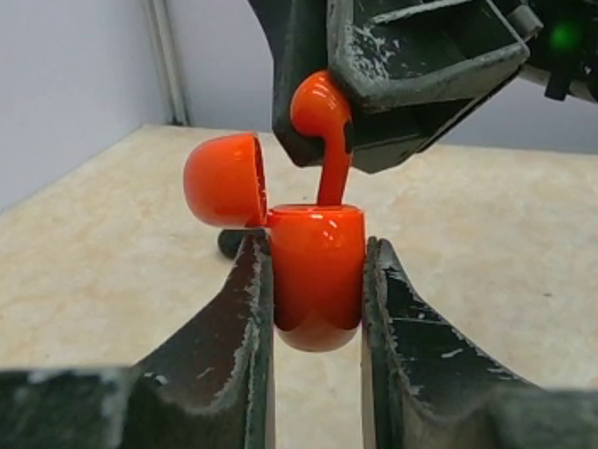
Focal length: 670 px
Input: How far is point [440, 89] from where the picture was taken? In cm, please. Round it.
Output: 17 centimetres
Input: How far away does point [87, 174] sit from the point where this was shot? In cm, please. Round it.
Output: 88 centimetres
Input: Compared with point [422, 320], is point [129, 33] closer to the camera?
Output: No
Input: Tell me the distance between the camera and point [355, 308]. In cm, please. Round it.
Output: 13 centimetres
Input: From where this photo was taken, how far away is point [376, 116]? In cm, please. Round it.
Output: 18 centimetres
